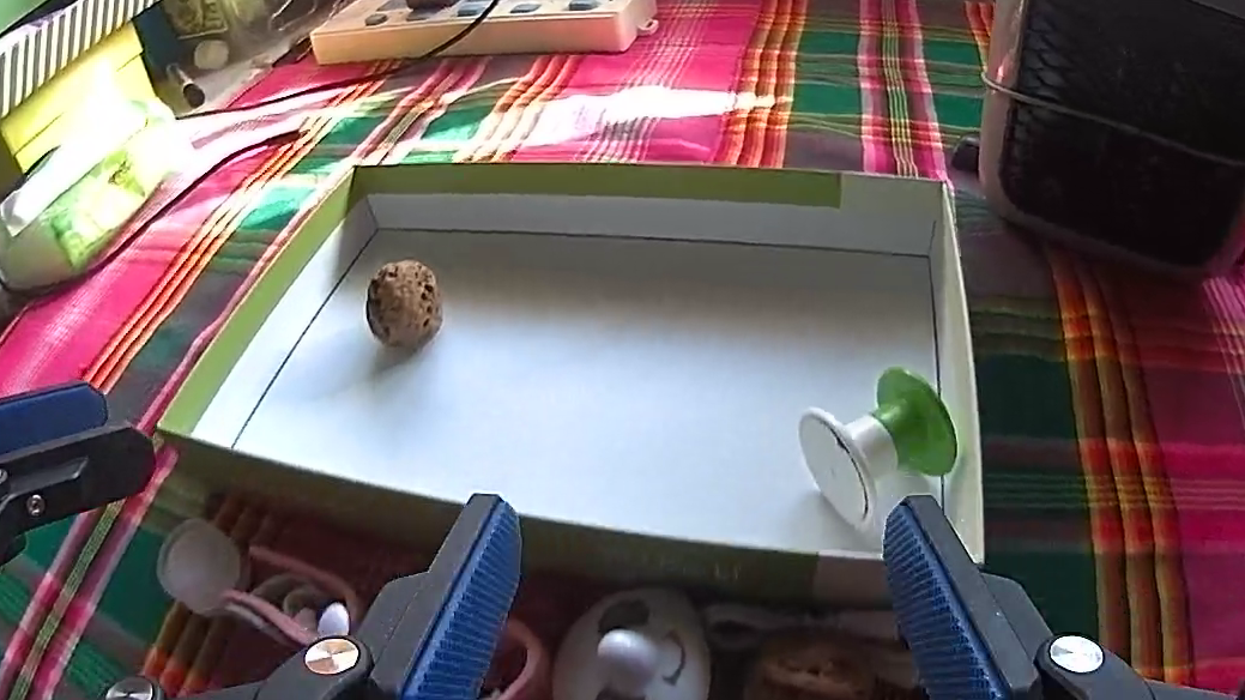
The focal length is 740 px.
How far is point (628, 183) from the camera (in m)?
0.27
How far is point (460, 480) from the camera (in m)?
0.21
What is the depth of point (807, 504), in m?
0.20
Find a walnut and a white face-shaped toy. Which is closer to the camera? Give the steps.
Walnut: pixel (404, 294), depth ≈ 23.9 cm
White face-shaped toy: pixel (630, 668), depth ≈ 14.8 cm
Compare the depths: 14.8 < 23.9
Answer: white face-shaped toy
